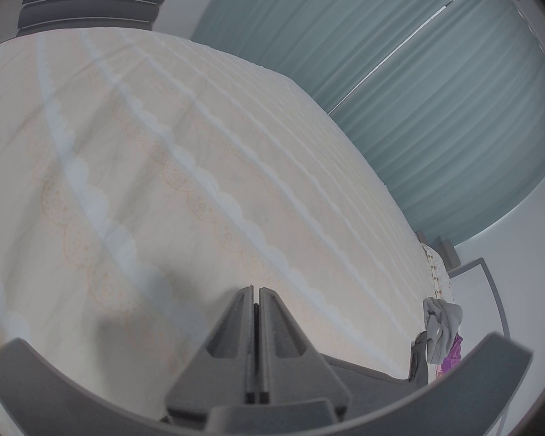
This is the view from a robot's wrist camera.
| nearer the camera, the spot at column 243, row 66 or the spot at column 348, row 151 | spot at column 243, row 66 |
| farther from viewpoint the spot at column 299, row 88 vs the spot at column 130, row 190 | spot at column 299, row 88 |
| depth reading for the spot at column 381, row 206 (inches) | 20.7 |
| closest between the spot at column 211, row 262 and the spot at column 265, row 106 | spot at column 211, row 262 |
